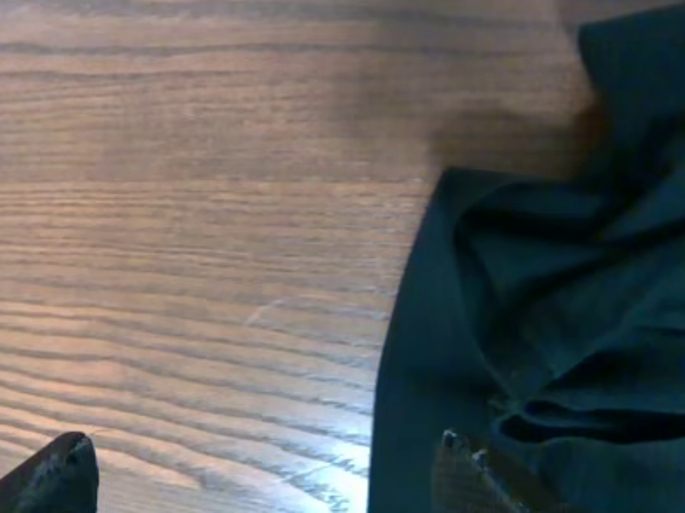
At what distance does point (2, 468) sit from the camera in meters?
0.27

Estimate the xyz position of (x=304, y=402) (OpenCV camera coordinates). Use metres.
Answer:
(-0.018, 0.064, 0.245)

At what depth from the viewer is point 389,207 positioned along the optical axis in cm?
23.9

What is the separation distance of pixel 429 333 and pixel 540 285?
45mm

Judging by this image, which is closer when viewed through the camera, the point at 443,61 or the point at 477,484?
the point at 477,484

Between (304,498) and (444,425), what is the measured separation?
7.0 centimetres

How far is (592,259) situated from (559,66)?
0.07 meters

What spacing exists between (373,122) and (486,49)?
5.1 cm

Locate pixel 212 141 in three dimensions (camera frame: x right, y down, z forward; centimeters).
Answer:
(-6.0, -5.3, 25.3)

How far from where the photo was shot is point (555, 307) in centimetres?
21.7

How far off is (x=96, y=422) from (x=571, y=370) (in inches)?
8.40

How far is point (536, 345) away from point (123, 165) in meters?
0.20

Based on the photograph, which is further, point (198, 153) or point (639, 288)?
point (198, 153)

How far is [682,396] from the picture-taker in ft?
0.69

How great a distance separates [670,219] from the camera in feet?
0.69

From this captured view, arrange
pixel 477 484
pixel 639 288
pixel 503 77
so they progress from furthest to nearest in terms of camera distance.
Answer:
pixel 503 77
pixel 639 288
pixel 477 484

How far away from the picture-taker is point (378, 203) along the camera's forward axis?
24.0cm

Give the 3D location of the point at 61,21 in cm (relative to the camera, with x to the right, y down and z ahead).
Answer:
(-14.2, -11.9, 26.8)

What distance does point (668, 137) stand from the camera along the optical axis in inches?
8.28

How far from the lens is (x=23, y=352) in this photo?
0.27m

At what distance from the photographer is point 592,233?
0.22 metres

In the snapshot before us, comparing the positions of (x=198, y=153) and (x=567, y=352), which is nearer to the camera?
(x=567, y=352)

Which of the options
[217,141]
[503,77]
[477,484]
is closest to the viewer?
[477,484]
